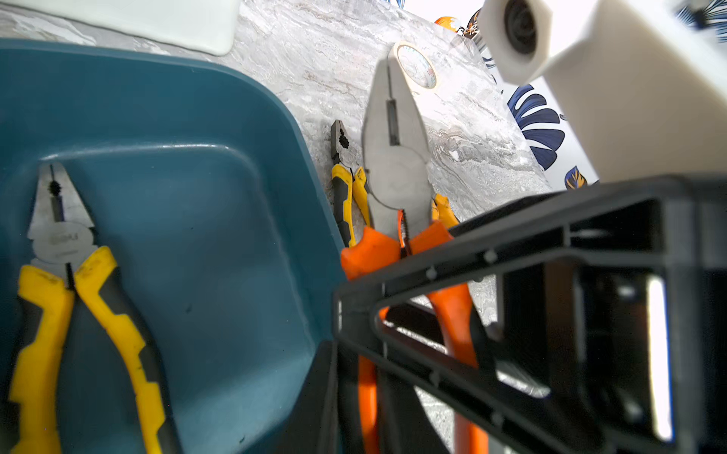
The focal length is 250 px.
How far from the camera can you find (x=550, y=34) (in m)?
0.063

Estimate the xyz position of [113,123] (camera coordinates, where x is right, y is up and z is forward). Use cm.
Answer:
(-14.9, 5.2, 15.4)

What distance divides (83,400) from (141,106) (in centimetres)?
14.8

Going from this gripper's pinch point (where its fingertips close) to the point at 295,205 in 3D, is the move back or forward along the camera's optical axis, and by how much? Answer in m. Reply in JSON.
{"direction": "forward", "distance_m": 0.080}

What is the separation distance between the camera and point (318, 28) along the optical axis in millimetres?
330

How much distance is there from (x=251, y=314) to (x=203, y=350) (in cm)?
3.1

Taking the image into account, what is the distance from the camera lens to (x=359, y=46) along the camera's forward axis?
365 millimetres

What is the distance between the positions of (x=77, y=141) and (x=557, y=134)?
749mm

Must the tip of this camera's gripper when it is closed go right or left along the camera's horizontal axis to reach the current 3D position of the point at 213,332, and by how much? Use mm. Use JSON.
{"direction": "left", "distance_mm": 90}

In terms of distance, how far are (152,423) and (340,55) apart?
36.6 centimetres

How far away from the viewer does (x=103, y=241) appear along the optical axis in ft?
0.479

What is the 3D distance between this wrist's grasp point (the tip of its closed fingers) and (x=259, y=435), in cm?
10.8

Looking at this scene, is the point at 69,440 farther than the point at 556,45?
Yes

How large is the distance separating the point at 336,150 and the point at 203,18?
0.142m

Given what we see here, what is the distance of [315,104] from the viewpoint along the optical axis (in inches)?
10.90

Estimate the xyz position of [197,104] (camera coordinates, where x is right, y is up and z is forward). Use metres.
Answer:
(-0.106, 0.068, 0.167)

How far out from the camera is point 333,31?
34.4cm

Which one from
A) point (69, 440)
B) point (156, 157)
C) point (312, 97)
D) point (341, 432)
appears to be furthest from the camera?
point (312, 97)

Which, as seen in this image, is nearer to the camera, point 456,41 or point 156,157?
point 156,157

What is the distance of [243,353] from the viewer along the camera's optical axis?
0.526ft

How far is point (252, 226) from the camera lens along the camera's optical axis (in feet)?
0.626

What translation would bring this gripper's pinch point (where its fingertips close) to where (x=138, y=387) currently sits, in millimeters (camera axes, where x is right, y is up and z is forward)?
(-105, -27, 26)

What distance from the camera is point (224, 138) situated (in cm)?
19.5

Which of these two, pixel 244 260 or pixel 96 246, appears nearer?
pixel 96 246

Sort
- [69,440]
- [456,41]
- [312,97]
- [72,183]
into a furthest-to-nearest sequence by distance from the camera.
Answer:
[456,41]
[312,97]
[72,183]
[69,440]

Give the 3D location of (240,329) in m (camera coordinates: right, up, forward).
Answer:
(-0.076, -0.070, 0.164)

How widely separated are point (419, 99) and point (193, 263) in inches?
14.31
